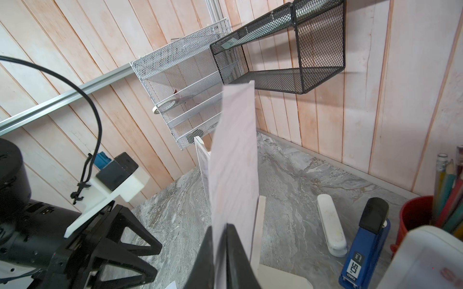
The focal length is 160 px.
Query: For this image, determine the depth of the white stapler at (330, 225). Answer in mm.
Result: 309
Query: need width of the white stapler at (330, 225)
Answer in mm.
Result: 33
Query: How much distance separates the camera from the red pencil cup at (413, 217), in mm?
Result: 231
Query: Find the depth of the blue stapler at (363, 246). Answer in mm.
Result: 262
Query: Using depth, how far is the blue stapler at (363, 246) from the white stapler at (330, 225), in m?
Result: 0.053
